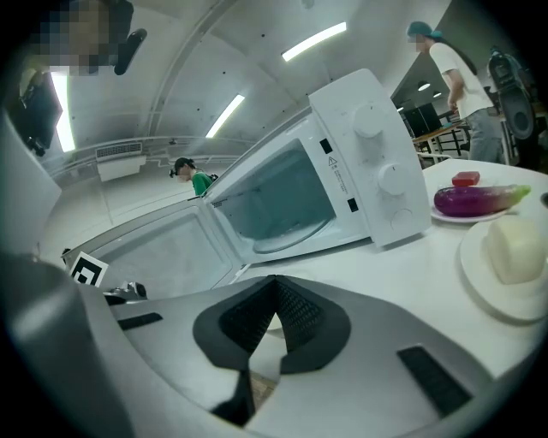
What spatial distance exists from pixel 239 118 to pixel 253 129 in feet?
3.137

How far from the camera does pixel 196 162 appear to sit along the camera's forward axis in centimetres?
305.3

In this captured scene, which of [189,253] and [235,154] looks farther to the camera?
[235,154]

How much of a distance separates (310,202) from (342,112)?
0.364 meters

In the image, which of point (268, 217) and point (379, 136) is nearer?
point (379, 136)

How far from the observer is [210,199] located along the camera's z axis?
1.063 feet

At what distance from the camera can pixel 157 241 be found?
210 mm

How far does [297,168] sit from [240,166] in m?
0.264

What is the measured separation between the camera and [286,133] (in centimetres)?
19.4

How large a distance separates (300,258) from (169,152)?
3586mm

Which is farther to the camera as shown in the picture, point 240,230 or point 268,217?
point 268,217

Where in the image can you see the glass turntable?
(286, 236)

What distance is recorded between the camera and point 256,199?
526 millimetres

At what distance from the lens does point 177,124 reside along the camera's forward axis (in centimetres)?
219.9

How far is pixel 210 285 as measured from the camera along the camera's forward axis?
0.266 meters

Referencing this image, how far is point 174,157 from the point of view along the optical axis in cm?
240.4

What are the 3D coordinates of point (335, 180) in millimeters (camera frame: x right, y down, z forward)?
(93, -53, 190)

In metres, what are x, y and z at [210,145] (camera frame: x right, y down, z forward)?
(-1.950, -2.030, 3.327)
